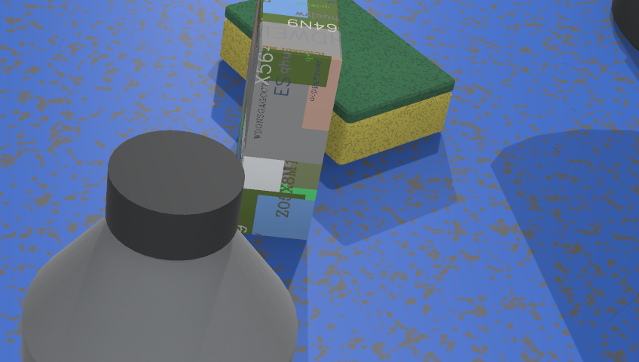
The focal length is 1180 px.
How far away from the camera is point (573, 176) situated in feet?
1.751

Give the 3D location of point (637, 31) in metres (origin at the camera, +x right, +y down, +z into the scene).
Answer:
(0.170, -0.080, 0.628)

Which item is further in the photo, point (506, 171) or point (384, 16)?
point (384, 16)

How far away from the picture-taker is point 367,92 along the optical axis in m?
0.509

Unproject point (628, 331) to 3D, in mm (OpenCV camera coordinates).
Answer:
(120, 58, 457)

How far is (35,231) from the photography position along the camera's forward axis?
0.450m

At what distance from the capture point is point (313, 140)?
0.439 m

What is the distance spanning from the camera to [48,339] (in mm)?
267

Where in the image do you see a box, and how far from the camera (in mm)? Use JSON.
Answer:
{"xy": [287, 113], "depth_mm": 432}

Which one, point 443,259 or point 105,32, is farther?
point 105,32

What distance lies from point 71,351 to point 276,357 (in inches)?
1.85

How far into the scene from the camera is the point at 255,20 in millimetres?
467

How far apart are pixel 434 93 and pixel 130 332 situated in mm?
288

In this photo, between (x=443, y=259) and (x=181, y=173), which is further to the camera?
(x=443, y=259)

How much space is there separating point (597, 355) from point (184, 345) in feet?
0.754

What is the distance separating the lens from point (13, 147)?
1.602 ft

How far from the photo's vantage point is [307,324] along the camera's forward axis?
43.3 centimetres

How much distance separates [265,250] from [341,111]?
73 millimetres
